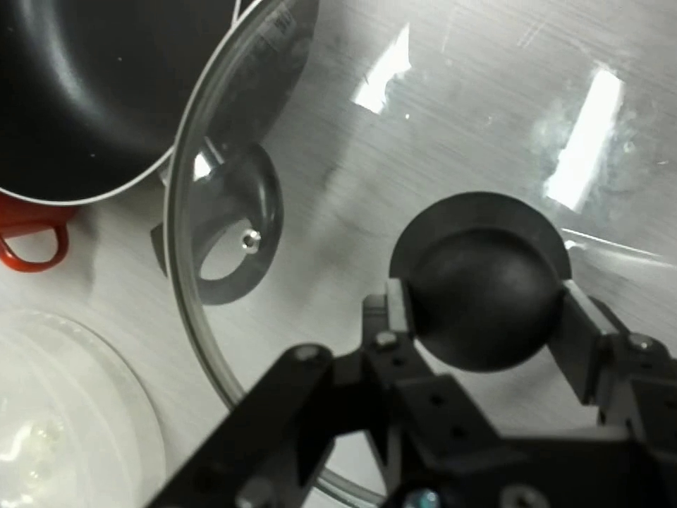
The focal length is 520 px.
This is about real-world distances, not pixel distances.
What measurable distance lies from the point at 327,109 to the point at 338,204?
0.060 m

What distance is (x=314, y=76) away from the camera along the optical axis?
327 millimetres

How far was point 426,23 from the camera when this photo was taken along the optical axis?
293 mm

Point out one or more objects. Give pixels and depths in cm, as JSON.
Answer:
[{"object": "black knob", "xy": [487, 283], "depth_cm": 14.5}, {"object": "lid", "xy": [495, 151], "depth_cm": 29.5}, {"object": "translucent tub", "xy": [36, 416], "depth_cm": 49.7}]

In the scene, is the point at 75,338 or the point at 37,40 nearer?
the point at 37,40

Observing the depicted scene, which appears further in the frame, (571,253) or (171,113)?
(171,113)

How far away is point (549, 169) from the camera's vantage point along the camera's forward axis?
0.286m

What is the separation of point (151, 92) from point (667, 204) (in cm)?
34.0

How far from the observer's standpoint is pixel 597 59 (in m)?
0.263

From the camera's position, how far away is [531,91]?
0.918ft

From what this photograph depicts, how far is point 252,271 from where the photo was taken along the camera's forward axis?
0.242m

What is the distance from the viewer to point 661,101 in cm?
25.6

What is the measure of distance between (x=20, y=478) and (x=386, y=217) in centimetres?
44.6

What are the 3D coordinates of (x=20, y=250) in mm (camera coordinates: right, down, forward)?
(-268, -3, 465)

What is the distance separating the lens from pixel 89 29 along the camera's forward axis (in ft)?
1.262

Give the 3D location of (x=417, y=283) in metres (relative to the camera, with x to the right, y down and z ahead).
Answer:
(0.024, 0.009, 0.153)

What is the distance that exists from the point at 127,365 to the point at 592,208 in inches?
15.27

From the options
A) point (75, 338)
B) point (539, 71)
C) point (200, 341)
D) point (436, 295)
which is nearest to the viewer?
point (436, 295)
